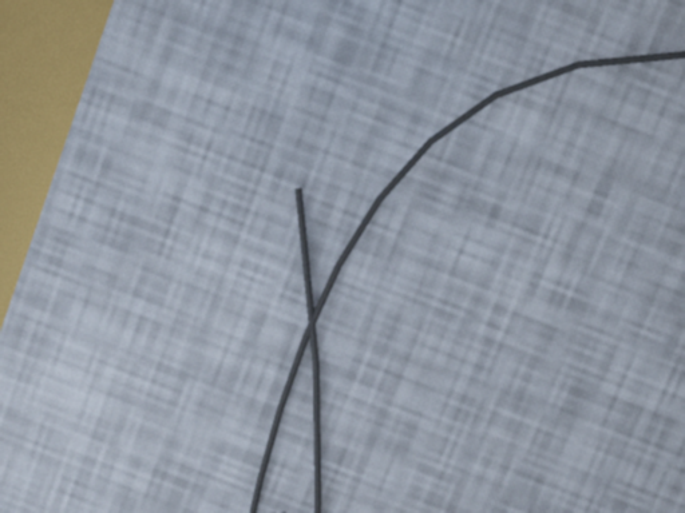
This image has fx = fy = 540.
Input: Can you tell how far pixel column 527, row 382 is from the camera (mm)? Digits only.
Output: 253
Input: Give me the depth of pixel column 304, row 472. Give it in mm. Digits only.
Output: 259
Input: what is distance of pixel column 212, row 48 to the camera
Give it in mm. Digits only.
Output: 247
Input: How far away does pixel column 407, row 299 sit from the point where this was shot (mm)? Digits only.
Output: 252
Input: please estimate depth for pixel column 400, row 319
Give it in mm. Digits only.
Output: 253
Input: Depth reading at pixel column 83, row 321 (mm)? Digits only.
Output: 257
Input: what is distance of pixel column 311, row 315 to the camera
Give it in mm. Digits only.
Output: 250
